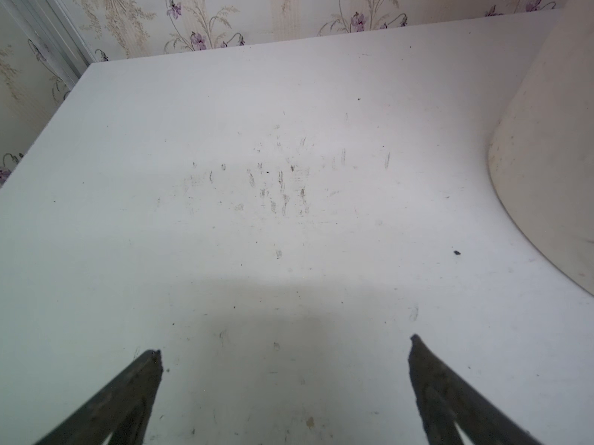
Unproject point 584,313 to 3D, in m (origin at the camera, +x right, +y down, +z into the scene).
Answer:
(0.162, 0.048, 0.151)

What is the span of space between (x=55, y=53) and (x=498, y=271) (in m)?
0.541

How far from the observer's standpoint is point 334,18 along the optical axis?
0.357m

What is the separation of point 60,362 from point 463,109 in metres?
0.370

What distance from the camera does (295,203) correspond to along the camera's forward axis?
0.204 m

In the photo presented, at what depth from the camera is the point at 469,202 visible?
0.636 ft

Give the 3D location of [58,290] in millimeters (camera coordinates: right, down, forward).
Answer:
(-174, 46, 176)

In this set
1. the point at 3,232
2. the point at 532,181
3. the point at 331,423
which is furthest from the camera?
the point at 3,232

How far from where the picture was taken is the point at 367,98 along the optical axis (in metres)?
0.268

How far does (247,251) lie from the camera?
0.605 feet

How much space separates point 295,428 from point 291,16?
1.412ft

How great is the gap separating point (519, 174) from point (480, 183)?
29mm

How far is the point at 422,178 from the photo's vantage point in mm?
208

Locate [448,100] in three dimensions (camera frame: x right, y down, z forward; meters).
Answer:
(0.150, -0.115, 0.257)

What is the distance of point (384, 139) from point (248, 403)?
0.715 feet

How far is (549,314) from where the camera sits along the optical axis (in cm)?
15.2

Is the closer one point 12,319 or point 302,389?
point 302,389

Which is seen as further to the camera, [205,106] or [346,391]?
[205,106]

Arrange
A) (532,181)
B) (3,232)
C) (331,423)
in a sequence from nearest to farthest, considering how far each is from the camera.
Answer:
(331,423), (532,181), (3,232)

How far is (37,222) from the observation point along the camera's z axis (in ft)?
0.689

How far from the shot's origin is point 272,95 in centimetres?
28.3

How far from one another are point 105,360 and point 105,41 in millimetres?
395

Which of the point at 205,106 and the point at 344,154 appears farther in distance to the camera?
the point at 205,106
